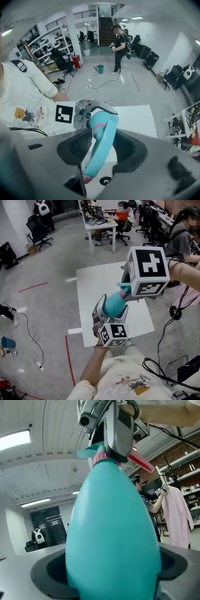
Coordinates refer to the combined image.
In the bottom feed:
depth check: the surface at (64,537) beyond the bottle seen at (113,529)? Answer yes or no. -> Yes.
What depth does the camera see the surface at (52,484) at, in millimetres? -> Somewhere near 2802 millimetres.
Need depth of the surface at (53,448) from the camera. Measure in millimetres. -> It's about 1465 millimetres away.
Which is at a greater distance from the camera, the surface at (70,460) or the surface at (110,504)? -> The surface at (70,460) is the farther one.
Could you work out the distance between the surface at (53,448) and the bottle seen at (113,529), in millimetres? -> roughly 2146 millimetres
